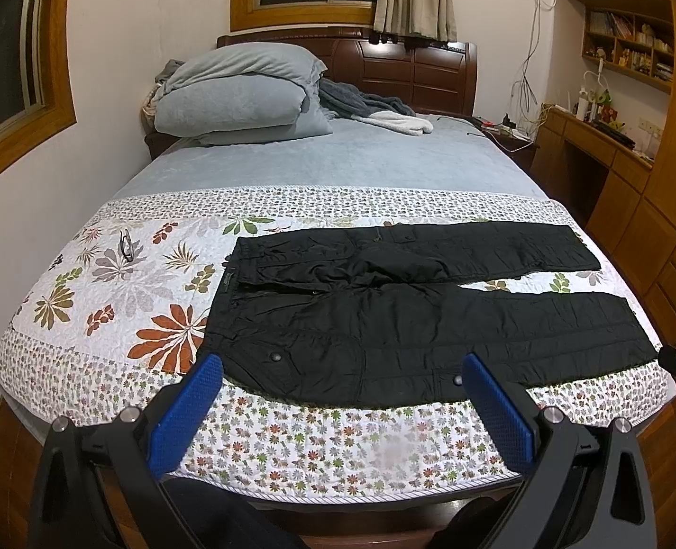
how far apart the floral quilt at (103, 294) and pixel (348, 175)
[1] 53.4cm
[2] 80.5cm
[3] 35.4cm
2
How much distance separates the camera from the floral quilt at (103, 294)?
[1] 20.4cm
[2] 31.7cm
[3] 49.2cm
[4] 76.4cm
3
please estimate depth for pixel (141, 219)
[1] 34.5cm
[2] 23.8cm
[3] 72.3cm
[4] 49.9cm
3
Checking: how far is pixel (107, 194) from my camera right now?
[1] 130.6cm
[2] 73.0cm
1
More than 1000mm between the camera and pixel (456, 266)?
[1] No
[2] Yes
1
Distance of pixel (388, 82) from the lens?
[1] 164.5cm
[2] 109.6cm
1
